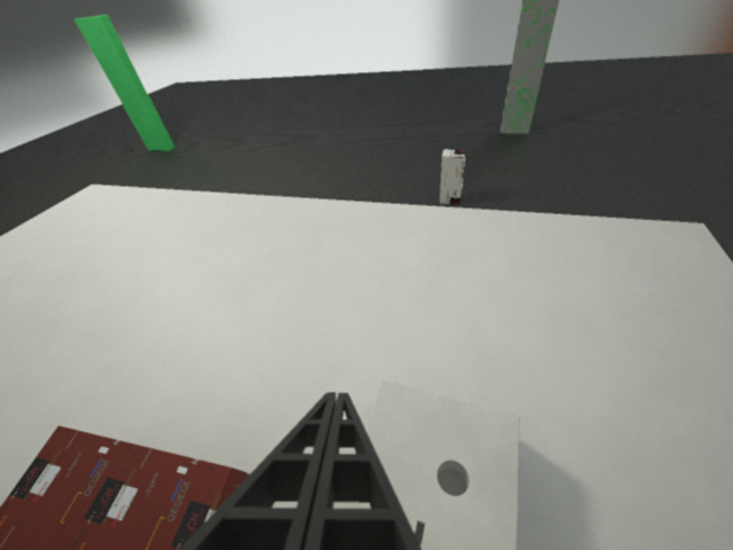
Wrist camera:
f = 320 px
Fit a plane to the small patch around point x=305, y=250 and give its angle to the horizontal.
0°

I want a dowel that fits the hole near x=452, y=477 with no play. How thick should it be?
0.020 meters

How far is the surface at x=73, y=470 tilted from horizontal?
9°

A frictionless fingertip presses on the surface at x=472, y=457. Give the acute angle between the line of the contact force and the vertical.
0°

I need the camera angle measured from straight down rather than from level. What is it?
47°

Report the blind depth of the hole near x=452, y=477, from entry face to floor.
0.017 meters

